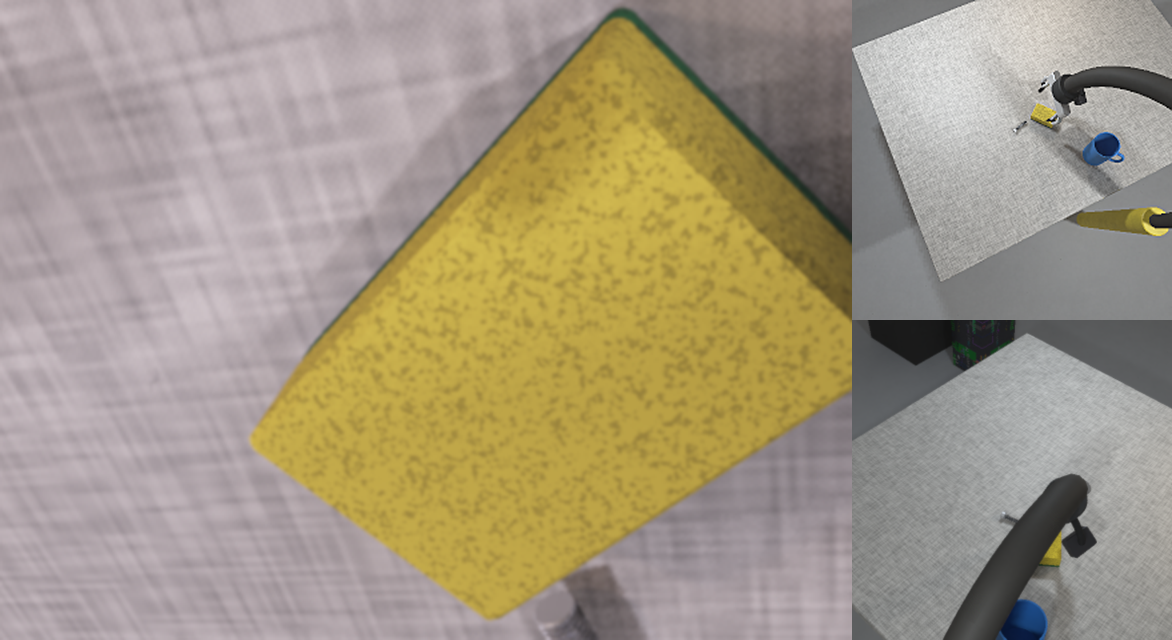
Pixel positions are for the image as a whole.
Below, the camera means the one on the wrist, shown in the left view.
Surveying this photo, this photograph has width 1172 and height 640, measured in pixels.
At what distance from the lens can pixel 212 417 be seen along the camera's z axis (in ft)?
0.621

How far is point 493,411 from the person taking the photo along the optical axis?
0.431ft

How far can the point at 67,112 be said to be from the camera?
6.35 inches

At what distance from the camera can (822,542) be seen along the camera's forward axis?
6.55 inches

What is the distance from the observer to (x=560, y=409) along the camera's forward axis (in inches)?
5.05

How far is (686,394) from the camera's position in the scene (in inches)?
4.79

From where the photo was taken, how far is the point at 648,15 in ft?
0.423
